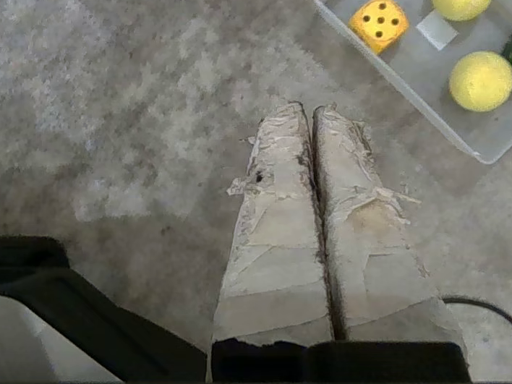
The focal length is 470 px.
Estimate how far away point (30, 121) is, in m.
0.589
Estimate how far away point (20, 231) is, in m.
0.592
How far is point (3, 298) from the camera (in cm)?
33.8
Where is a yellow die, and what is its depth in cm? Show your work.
Location: (377, 24)
Edges: (362, 39), (397, 5)
Apparent size = √((397 − 362)² + (39 − 5)²) = 49 px
Actual size ≈ 5.3 cm
Distance from the camera = focal length × actual size ÷ apparent size = 470 × 5.3 ÷ 49 = 50.8 cm
